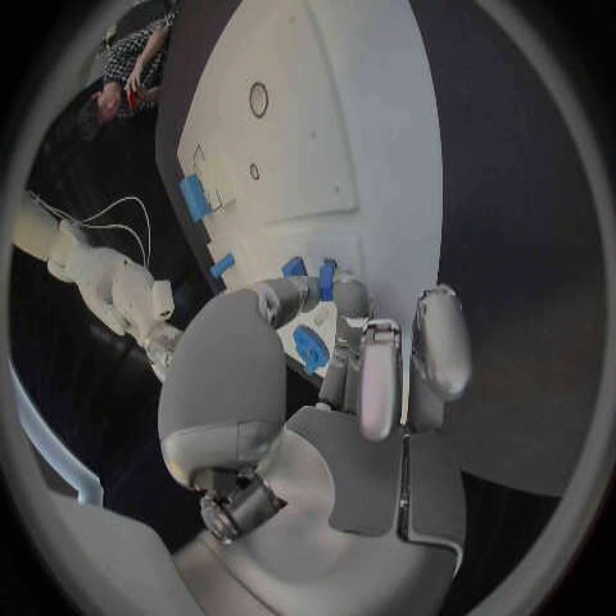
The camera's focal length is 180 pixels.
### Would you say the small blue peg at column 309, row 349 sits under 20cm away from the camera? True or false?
False.

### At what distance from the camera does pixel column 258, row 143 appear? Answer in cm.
~11.2cm.

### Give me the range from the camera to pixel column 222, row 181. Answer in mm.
~167mm.

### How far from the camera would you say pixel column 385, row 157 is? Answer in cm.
~7.6cm.

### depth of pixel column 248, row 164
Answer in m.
~0.131m.

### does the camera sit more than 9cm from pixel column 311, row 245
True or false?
True.

